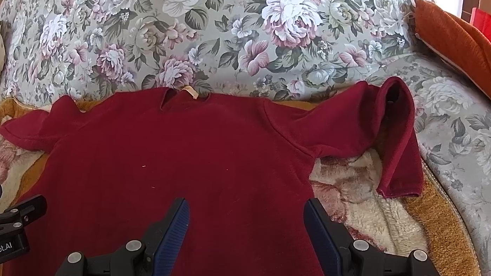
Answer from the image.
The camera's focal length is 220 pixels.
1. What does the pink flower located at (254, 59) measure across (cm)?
Somewhere near 5.7 cm.
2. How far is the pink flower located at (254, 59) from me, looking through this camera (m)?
Roughly 0.386 m.
